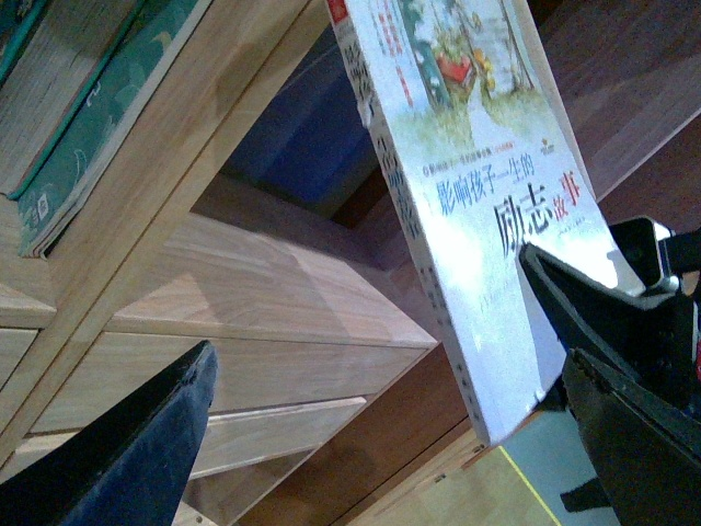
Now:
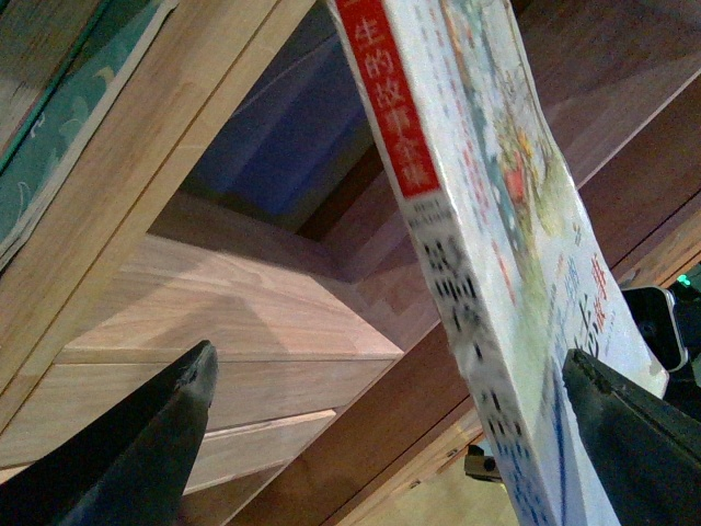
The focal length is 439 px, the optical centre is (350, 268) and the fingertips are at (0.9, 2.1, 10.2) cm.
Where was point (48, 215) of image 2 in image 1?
[103, 181]
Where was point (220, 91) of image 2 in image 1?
[276, 55]
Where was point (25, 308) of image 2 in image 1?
[80, 272]
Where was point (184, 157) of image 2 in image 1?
[238, 122]
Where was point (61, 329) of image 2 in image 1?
[112, 296]
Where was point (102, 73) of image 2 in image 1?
[159, 38]
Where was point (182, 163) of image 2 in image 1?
[236, 129]
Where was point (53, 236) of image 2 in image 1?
[107, 202]
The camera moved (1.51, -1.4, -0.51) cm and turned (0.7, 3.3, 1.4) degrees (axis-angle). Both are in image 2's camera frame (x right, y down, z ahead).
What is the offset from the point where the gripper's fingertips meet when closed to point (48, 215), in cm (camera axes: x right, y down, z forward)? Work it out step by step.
In image 1: (103, 181)
Lens distortion: small
Corrected for the turn = (103, 181) rotated by (-0.7, -3.3, -1.4) degrees = (67, 190)
Parallax in y = 190 - 215 = -25 px
Pixels from centre = 190 - 268 = -78 px
Depth = (focal length · move down - pixels from centre · move ahead) / parallax = (439 · (-1.4) - (-78) · (-0.51)) / (-25) = (-614.6 - 39.78) / (-25) = -654.38 / (-25) = 26.2 cm
Right of the camera ≈ -18.2 cm
Down from the camera ≈ -3.2 cm
From the fingertips = (right, down, depth) - fingertips = (-18.2, -3.2, 26.2) - (0.9, 2.1, 10.2) = (-19.1, -5.3, 16.0) cm
Is that point where the fingertips would close? no
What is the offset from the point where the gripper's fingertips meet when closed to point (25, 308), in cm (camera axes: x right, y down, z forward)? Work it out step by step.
In image 1: (80, 272)
Lens distortion: small
Corrected for the turn = (80, 272) rotated by (-0.7, -3.3, -1.4) degrees = (44, 285)
Parallax in y = 285 - 308 = -23 px
Pixels from centre = 285 - 268 = 17 px
Depth = (focal length · move down - pixels from centre · move ahead) / parallax = (439 · (-1.4) - 17 · (-0.51)) / (-23) = (-614.6 - (-8.67)) / (-23) = -605.93 / (-23) = 26.3 cm
Right of the camera ≈ -19.7 cm
Down from the camera ≈ 2.4 cm
From the fingertips = (right, down, depth) - fingertips = (-19.7, 2.4, 26.3) - (0.9, 2.1, 10.2) = (-20.6, 0.3, 16.1) cm
Is that point where the fingertips would close? no
